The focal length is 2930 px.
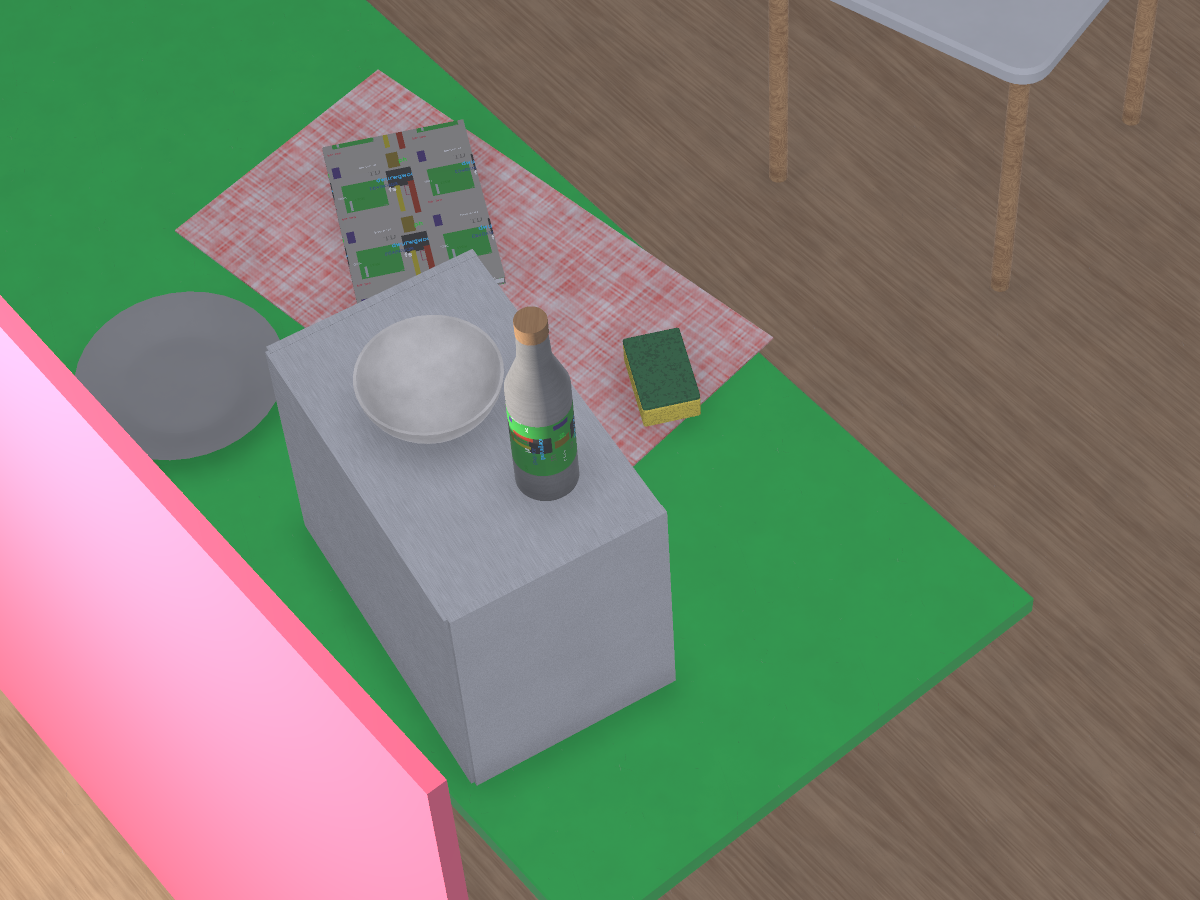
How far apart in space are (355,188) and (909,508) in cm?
74.8

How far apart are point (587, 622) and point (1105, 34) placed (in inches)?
81.09

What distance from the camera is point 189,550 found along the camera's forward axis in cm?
252.6

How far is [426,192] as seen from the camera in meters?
3.299

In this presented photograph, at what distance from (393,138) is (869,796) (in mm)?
1055

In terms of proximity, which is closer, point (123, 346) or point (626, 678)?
point (626, 678)

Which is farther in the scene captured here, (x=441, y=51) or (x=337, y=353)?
(x=441, y=51)

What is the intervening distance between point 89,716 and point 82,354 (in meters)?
0.489

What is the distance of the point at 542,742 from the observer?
112.94 inches

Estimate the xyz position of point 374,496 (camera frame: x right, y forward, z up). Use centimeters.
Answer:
(-20.9, 270.8, -4.3)

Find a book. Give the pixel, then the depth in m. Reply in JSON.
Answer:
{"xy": [409, 205], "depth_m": 3.289}

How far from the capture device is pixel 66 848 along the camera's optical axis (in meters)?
3.737

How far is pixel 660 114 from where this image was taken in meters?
4.425

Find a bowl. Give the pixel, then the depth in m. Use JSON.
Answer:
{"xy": [428, 378], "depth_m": 2.780}

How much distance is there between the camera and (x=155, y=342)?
10.507 feet

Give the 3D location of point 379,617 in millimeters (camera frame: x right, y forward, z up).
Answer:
(-219, 2904, -166)

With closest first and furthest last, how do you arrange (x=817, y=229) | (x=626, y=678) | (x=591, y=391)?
1. (x=626, y=678)
2. (x=591, y=391)
3. (x=817, y=229)

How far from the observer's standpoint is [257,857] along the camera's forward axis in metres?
3.073

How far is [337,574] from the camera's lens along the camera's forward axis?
3010mm
